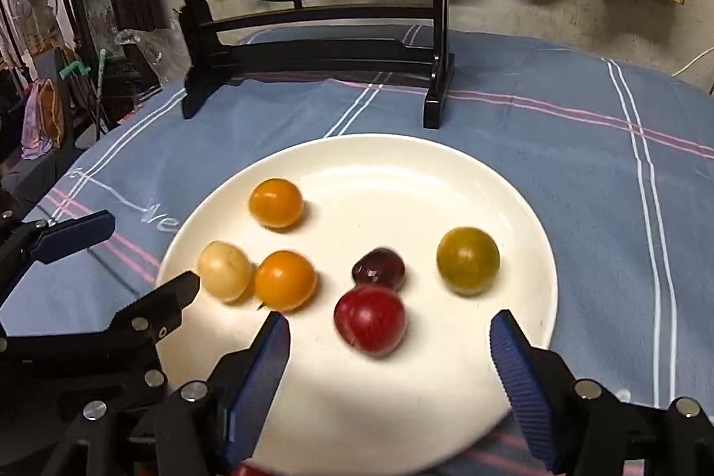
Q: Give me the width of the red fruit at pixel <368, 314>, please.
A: 1.5 inches.
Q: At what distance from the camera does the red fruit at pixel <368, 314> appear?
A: 7.1 inches.
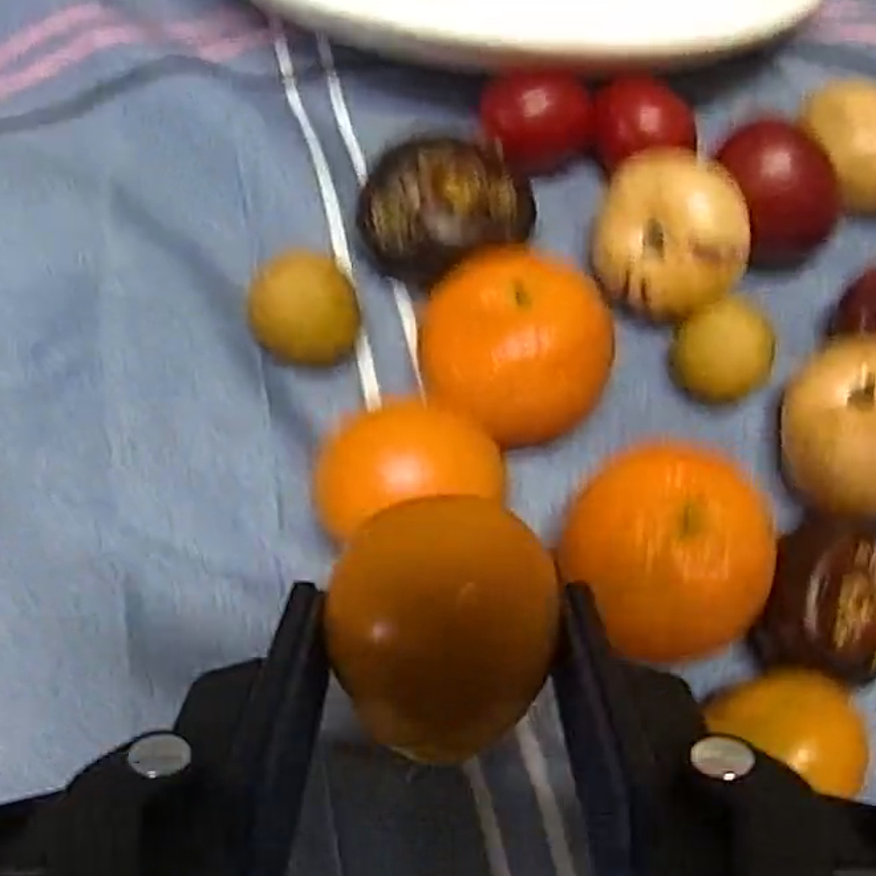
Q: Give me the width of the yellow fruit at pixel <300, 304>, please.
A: 1.0 inches.
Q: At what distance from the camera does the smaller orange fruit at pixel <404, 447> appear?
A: 6.1 inches.
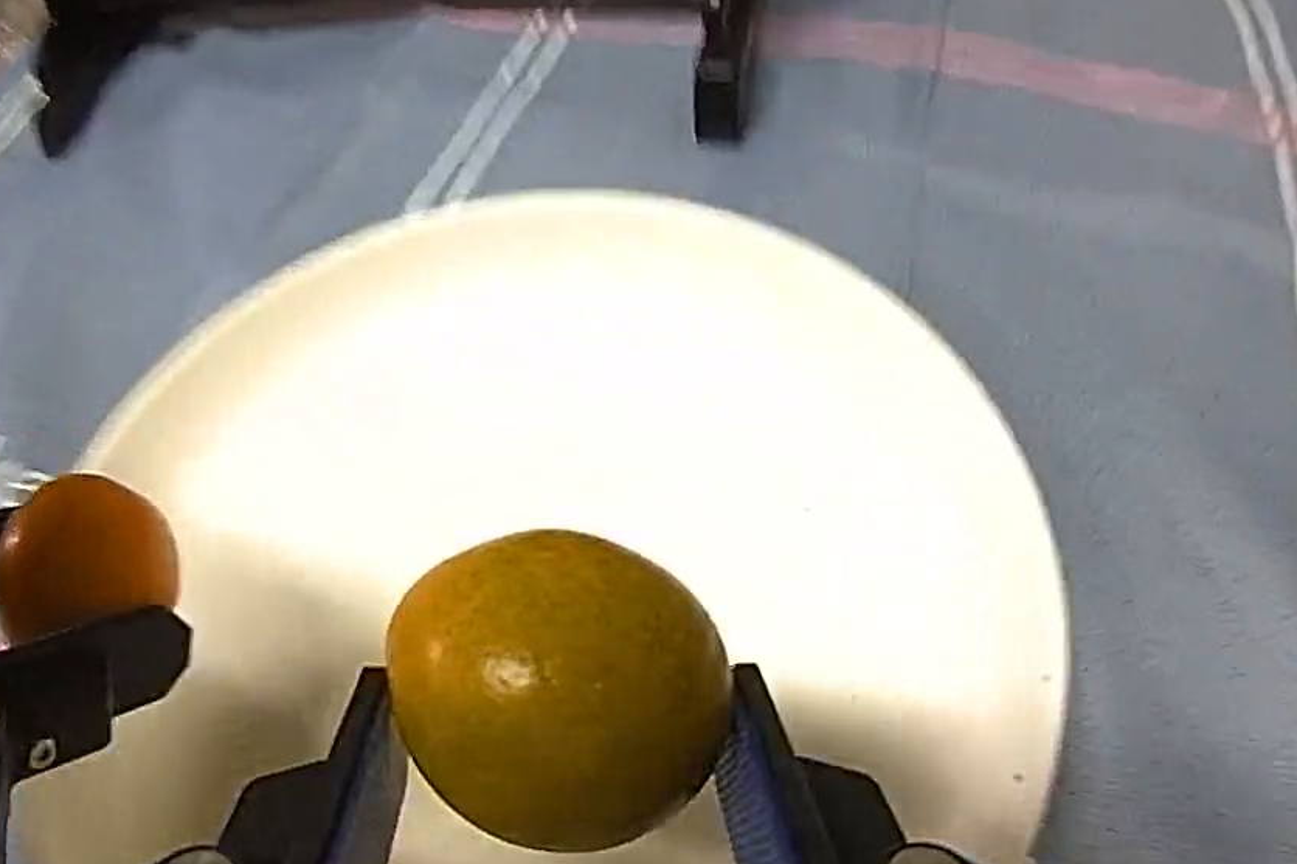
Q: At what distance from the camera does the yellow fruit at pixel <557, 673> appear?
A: 3.9 inches.
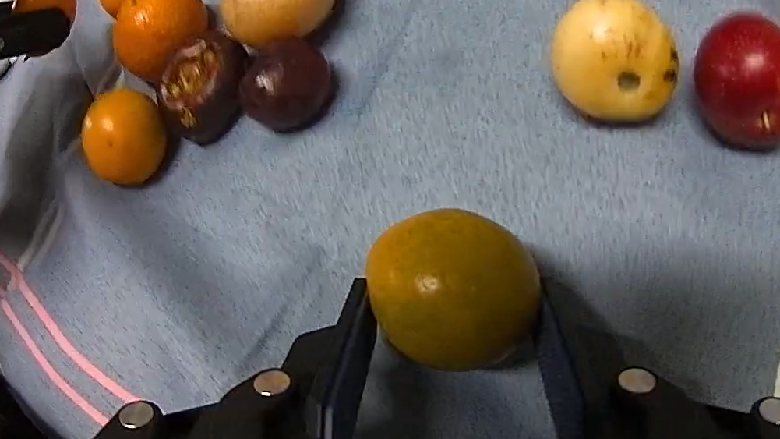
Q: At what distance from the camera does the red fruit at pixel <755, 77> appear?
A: 4.3 inches.
